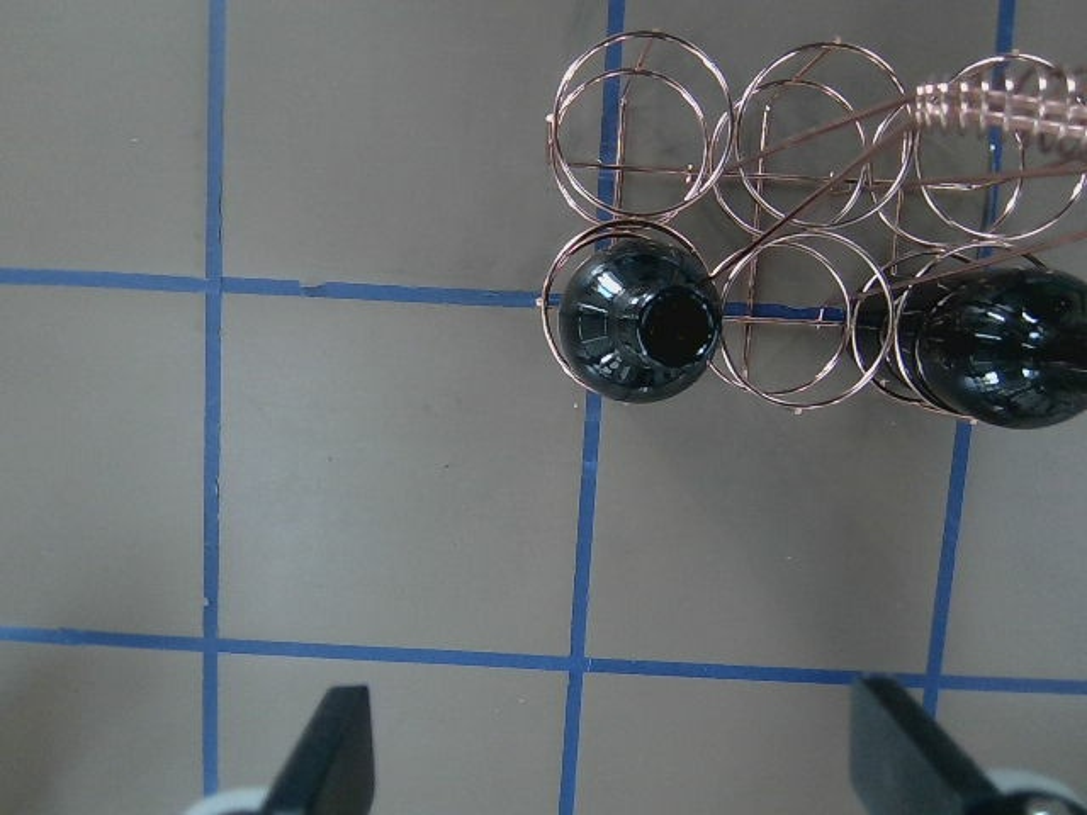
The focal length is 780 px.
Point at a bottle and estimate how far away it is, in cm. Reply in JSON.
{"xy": [639, 313], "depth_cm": 24.4}
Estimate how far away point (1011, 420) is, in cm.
34.1
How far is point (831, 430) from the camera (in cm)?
50.6
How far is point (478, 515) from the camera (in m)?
0.51
